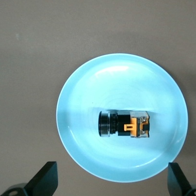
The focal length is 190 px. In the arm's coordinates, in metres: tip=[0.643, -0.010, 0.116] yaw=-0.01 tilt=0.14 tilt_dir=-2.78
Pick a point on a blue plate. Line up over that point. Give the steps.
Blue plate: at (84, 90)
Where the gripper would land: (125, 138)
Offset right in the image ≈ -0.063 m
Offset up in the image ≈ 0.063 m
Image right, in the arm's axes = (cos(yaw), sin(yaw)) = (cos(-0.01), sin(-0.01)) = (1.000, -0.010)
Image up, in the arm's axes = (-sin(yaw), cos(yaw)) = (0.010, 1.000)
Move = offset right × image right + offset up × image up = -0.063 × (1.000, -0.010) + 0.063 × (0.010, 1.000) = (-0.062, 0.064) m
New position = tip + move = (0.643, -0.010) + (-0.062, 0.064) = (0.581, 0.054) m
Length of the move = √((-0.062)² + 0.064²) = 0.089 m
Lined up to begin with (within 0.02 m)? 0.089 ≥ 0.02, so no
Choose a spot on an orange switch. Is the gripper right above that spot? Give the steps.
Orange switch: at (124, 124)
Where the gripper would land: (125, 138)
Offset right in the image ≈ -0.001 m
Offset up in the image ≈ 0.023 m
Image right, in the arm's axes = (cos(yaw), sin(yaw)) = (cos(-0.01), sin(-0.01)) = (1.000, -0.010)
Image up, in the arm's axes = (-sin(yaw), cos(yaw)) = (0.010, 1.000)
Move = offset right × image right + offset up × image up = -0.001 × (1.000, -0.010) + 0.023 × (0.010, 1.000) = (-0.001, 0.023) m
New position = tip + move = (0.643, -0.010) + (-0.001, 0.023) = (0.642, 0.013) m
Length of the move = √((-0.001)² + 0.023²) = 0.023 m
Lined up (within 0.02 m)? 0.023 ≥ 0.02, so no
